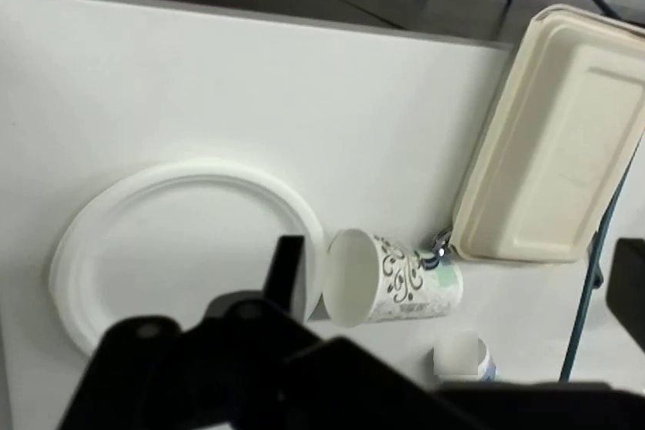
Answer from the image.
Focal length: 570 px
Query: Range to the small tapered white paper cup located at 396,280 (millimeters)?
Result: Approximately 482 millimeters.
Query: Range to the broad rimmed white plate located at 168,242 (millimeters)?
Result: Approximately 472 millimeters.
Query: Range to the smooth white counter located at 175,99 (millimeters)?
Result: Approximately 422 millimeters.
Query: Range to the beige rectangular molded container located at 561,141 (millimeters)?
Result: Approximately 472 millimeters.
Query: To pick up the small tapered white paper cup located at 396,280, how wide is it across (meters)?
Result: Approximately 0.069 meters.
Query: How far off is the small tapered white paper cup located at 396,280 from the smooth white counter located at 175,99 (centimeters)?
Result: Approximately 23.0 centimeters.
